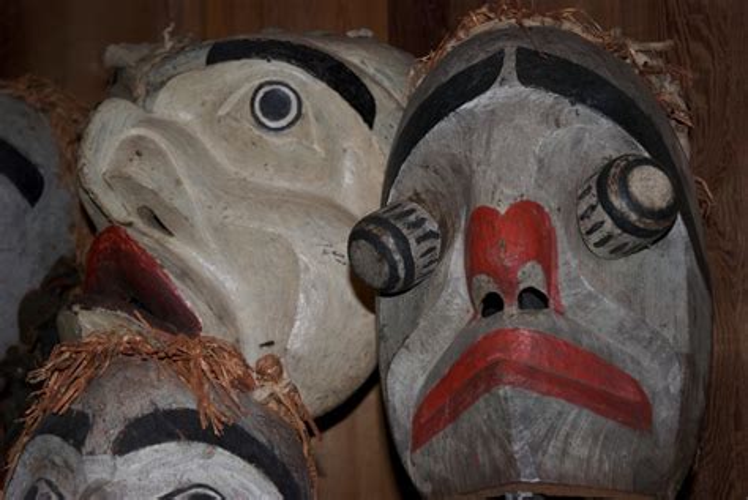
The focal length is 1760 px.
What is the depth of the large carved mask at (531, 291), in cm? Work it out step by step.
Opposite edges: (528, 26), (528, 491)
Actual size ≈ 30.1 cm
Apparent size = 491 - 26 = 465 px
Distance from the camera = focal length · actual size / apparent size = 1760 · 30.1 / 465 = 113.9 cm
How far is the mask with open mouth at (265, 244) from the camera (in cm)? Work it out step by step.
Opposite edges: (315, 35), (315, 416)
Actual size ≈ 29.2 cm
Apparent size = 416 - 35 = 381 px
Distance from the camera = focal length · actual size / apparent size = 1760 · 29.2 / 381 = 134.9 cm
